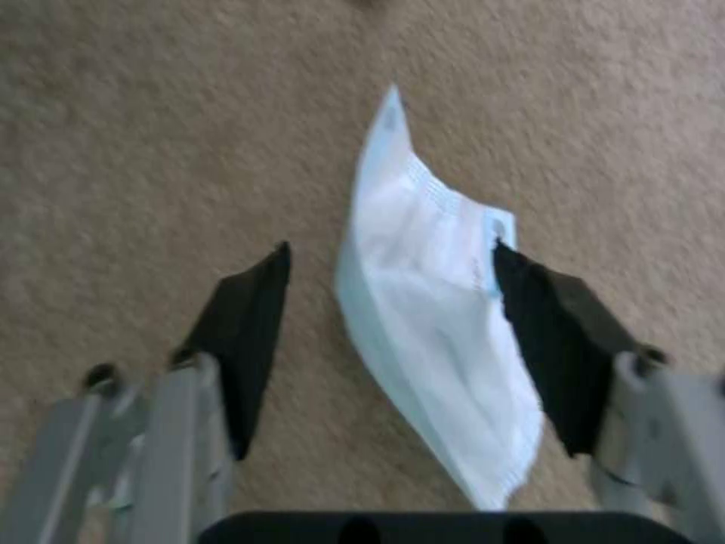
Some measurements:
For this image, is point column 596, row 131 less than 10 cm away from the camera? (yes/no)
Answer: no
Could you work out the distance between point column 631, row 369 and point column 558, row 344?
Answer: Roughly 19 mm.
